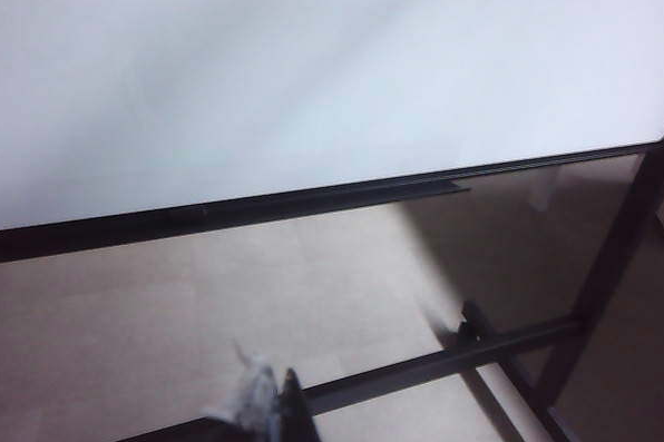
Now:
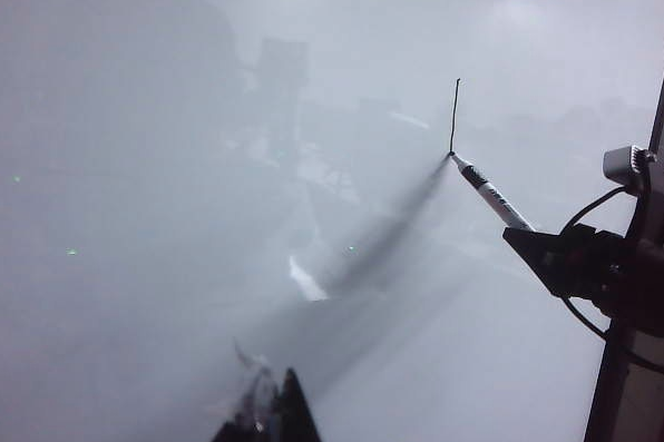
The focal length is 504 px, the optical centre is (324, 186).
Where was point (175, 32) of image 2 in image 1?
out of view
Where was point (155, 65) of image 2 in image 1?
out of view
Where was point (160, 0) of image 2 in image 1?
out of view
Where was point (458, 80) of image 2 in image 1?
out of view
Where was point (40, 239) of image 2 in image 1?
out of view
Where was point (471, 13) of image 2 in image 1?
out of view
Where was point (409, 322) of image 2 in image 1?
out of view
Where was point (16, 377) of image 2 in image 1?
out of view
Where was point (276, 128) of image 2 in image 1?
out of view
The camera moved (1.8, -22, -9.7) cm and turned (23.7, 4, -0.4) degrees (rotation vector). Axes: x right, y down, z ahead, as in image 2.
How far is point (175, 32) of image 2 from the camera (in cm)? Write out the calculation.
Same point in image 1: out of view, so can't triangulate
Estimated depth ≈ 35.8 cm
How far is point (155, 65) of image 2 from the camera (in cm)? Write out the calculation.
Same point in image 1: out of view, so can't triangulate
Estimated depth ≈ 35.4 cm
